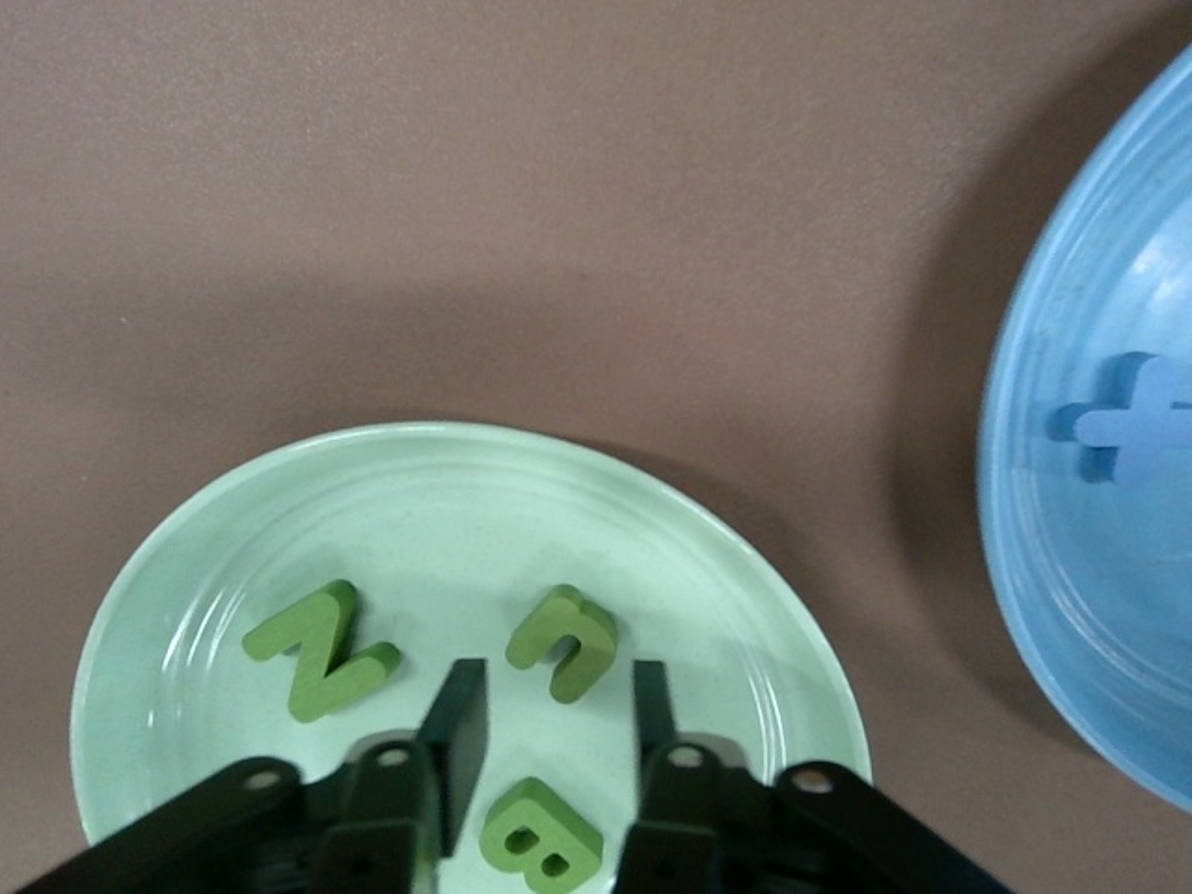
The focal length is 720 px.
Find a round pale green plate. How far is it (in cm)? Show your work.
Location: (453, 522)
Edge pixels: (103, 604), (860, 719)
Size in the image = √((860 − 103)² + (719 − 604)²) = 766 px
True size ≈ 17.6 cm
Distance = focal length × true size ÷ size in the image = 720 × 17.6 ÷ 766 = 16.5 cm
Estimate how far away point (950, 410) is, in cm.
17.2
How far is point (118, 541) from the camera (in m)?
0.196
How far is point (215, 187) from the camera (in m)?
0.171
